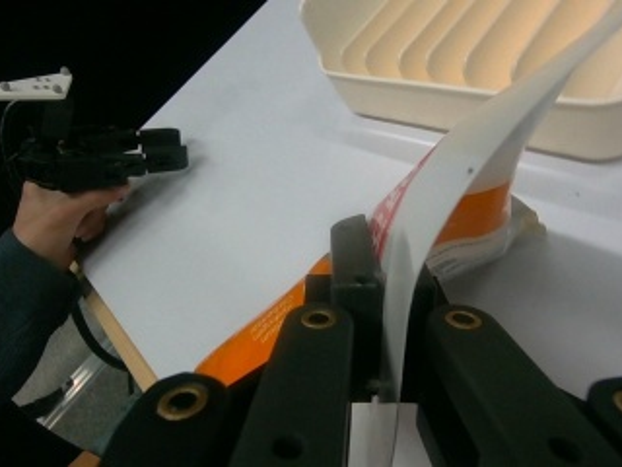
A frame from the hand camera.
depth excess of the spot at pixel x=337, y=67 over the spot at pixel x=414, y=384 - 23.3 cm
closer one (the spot at pixel x=348, y=82, the spot at pixel x=14, y=123) - the spot at pixel x=348, y=82
the spot at pixel x=238, y=294 depth estimate - 29.9 cm
